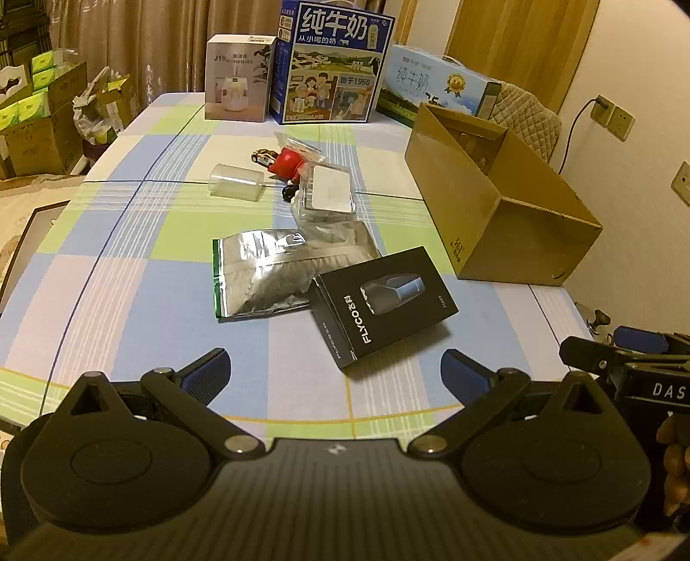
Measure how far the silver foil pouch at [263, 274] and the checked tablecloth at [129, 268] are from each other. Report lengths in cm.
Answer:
Approx. 16.9 cm.
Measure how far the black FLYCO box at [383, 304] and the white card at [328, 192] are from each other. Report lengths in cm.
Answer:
Approx. 17.5 cm.
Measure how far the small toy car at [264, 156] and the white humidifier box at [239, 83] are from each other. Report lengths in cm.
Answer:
Approx. 21.7 cm.
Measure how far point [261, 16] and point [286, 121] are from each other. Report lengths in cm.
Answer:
Approx. 109.3 cm.
